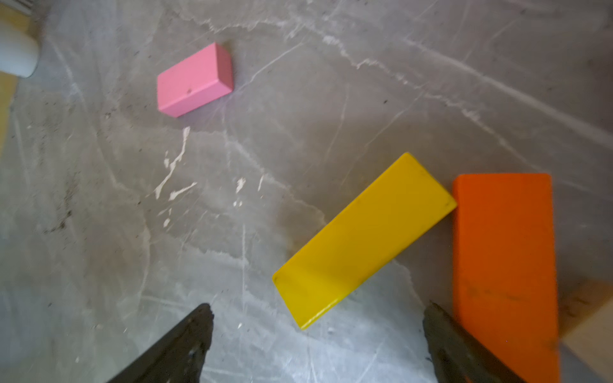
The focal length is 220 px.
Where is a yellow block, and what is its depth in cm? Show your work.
Location: (363, 240)
Opposite edges: (284, 301), (433, 177)
Apparent span = √((433 − 284)² + (301 − 177)²) = 194 px
True span ≈ 8.4 cm
Depth = focal length × true span ÷ apparent span = 220 × 8.4 ÷ 194 = 9.5 cm
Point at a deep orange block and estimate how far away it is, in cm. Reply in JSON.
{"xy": [503, 252], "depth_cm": 8.0}
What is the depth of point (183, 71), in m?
0.159
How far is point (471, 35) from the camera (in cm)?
10.8
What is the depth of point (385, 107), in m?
0.119
